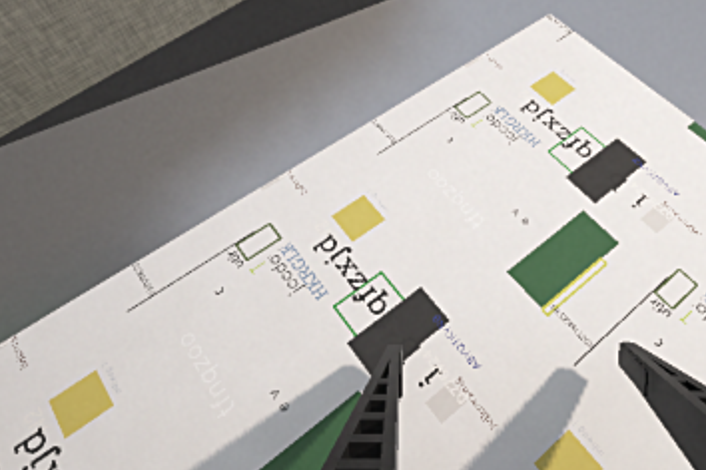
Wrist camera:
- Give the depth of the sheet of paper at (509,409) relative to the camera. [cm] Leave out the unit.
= 16.7
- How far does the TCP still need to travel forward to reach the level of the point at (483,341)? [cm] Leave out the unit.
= 1.3
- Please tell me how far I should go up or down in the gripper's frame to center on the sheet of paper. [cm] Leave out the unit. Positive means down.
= 1.9
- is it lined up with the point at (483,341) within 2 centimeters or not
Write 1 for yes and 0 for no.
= 1
